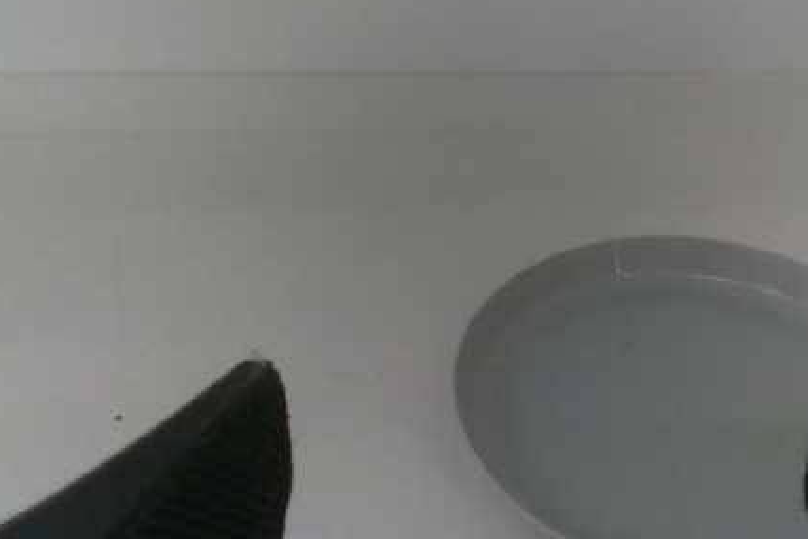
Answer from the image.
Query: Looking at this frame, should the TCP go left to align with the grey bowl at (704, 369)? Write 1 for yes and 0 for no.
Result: 0
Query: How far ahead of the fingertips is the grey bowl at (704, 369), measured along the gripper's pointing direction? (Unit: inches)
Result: Roughly 8.4 inches
